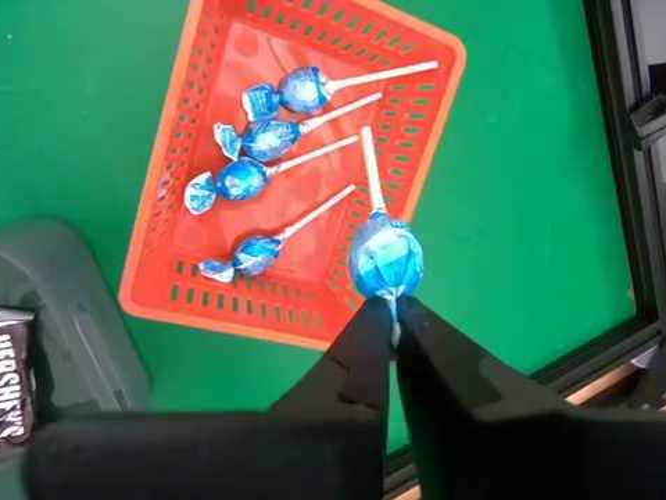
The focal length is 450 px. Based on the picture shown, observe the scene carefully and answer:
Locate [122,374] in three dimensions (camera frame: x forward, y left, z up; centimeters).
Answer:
(18.8, 8.7, -5.1)

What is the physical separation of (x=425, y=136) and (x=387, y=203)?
3.7cm

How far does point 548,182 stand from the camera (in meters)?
0.292

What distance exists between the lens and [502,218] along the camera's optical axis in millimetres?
290

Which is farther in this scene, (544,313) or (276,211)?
(544,313)

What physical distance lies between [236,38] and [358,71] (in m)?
0.063

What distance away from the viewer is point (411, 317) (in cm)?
9.2

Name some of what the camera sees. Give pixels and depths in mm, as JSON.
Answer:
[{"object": "orange basket", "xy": [165, 250], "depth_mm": 226}, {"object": "blue-wrapped lollipop", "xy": [386, 260], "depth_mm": 109}]

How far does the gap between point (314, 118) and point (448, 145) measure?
86mm

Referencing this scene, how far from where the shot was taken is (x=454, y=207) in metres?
0.279

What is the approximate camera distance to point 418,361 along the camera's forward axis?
0.082 meters

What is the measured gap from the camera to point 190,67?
174 millimetres

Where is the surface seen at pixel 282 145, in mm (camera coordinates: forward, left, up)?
(224, 25, 52)

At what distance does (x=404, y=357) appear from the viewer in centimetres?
9.1

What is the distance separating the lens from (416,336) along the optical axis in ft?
0.272

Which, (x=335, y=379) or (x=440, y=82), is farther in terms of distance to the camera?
(x=440, y=82)

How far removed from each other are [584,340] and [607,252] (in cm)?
7.0

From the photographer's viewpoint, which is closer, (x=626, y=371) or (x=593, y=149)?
(x=593, y=149)
